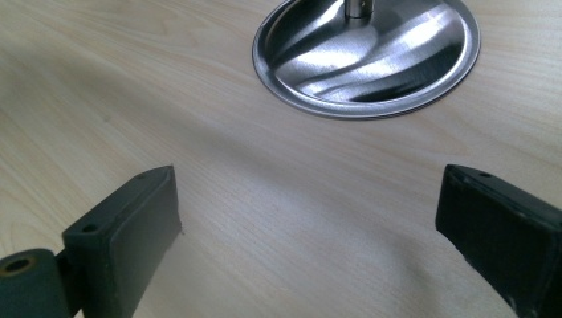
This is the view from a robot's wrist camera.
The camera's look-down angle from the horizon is 57 degrees.
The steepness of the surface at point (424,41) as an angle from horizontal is 3 degrees.
